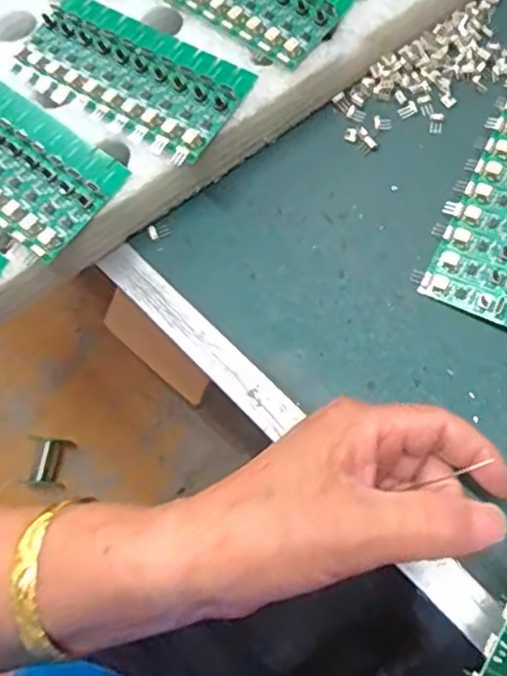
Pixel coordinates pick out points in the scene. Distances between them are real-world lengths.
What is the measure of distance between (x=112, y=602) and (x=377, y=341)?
0.161 m

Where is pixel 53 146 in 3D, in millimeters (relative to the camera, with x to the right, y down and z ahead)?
(-104, -106, 364)

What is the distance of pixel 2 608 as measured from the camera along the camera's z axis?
10.19 inches

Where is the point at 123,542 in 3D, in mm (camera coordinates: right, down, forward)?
(-41, 68, 245)

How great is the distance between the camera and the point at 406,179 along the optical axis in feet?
1.124

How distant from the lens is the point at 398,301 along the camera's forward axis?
32.7 centimetres

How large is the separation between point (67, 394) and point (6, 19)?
0.951 m

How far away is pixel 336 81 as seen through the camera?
1.162 ft

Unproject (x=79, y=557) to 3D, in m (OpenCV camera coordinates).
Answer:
(-0.056, 0.073, 0.248)

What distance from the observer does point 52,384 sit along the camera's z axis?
4.229 ft

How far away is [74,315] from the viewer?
1.223m

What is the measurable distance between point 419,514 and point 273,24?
0.898ft

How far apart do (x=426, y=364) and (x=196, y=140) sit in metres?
0.167

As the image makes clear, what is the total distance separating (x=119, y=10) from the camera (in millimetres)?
393

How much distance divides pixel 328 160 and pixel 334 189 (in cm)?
1.8

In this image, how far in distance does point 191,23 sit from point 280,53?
61 millimetres

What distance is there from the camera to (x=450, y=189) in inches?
13.01

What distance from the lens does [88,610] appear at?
0.251 meters
